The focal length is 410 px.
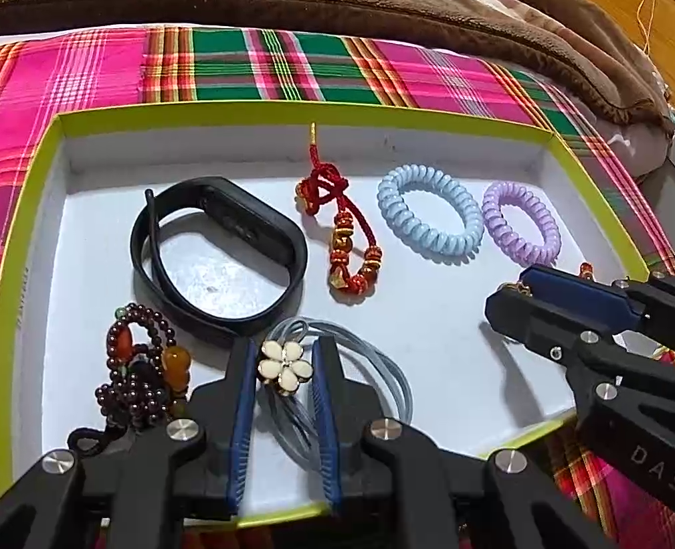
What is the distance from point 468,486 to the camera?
0.230 feet

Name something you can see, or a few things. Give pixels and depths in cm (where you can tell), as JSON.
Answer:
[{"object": "white tray", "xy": [422, 333], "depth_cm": 15.6}, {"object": "flower hair tie", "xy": [283, 367]}]

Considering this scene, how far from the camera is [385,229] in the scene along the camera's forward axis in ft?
0.589

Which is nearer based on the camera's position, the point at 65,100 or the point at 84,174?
the point at 84,174

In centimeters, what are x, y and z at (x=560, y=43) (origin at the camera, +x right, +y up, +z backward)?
(35.5, 33.6, -48.9)

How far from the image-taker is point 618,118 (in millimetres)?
580

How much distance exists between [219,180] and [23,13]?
14.32 inches

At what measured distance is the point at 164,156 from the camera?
161mm

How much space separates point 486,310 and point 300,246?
0.267ft

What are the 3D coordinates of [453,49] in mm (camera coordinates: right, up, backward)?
(148, 264, -429)

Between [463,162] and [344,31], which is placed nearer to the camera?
[463,162]

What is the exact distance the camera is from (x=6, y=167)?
5.64 inches

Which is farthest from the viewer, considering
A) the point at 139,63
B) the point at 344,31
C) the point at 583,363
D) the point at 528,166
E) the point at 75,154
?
the point at 344,31

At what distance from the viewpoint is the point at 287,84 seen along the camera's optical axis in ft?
0.747

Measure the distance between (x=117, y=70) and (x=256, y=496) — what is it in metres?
0.234

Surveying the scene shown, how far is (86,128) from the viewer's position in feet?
0.452

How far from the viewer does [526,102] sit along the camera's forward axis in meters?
0.308

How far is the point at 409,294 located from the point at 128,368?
10.8 cm
